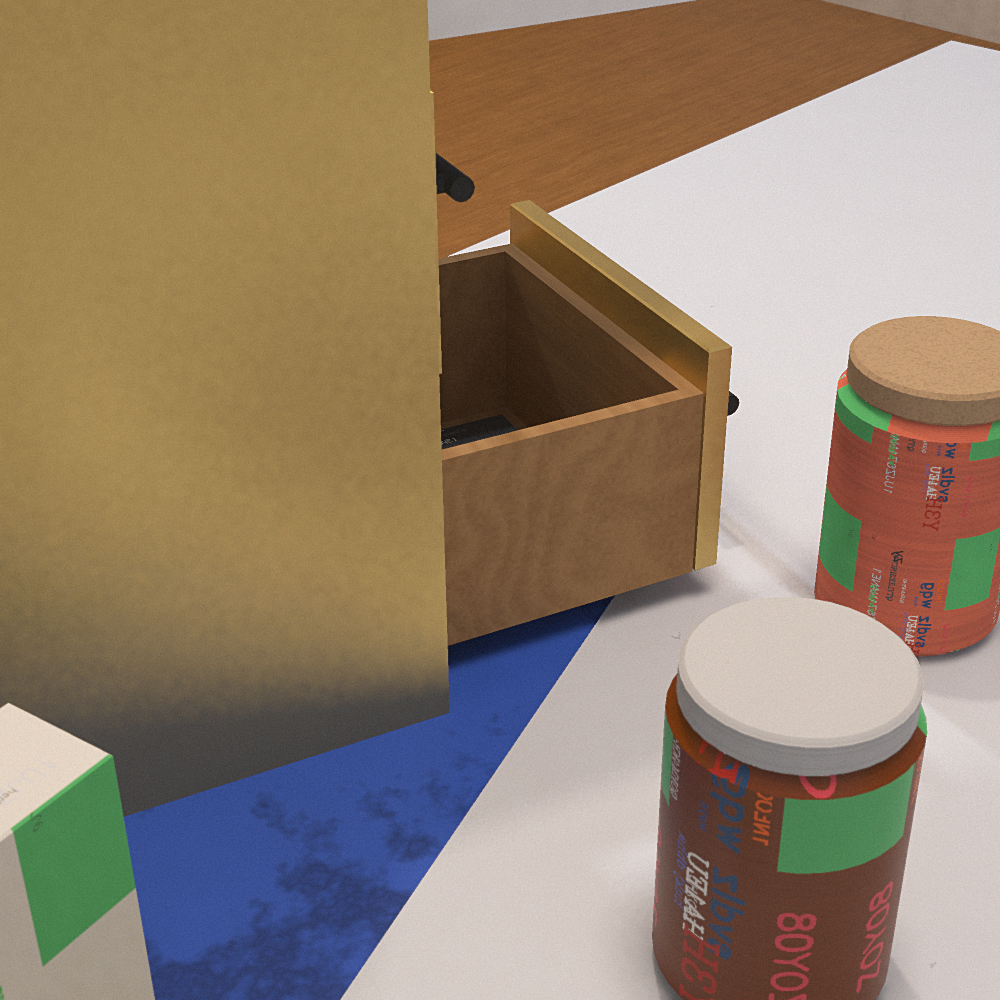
Input: Which of the spot at [825, 449] and the spot at [633, 819] is at the greater distance from the camera?
Output: the spot at [825, 449]
Input: I'd like the distance from the camera to the jar @ [916, 483]. [inches]
Output: 27.5 inches
Input: What depth does the camera see the spot at [489, 468] at? [inches]
Output: 27.5 inches
Input: distance from camera to the spot at [225, 767]? [inches]
Output: 26.7 inches
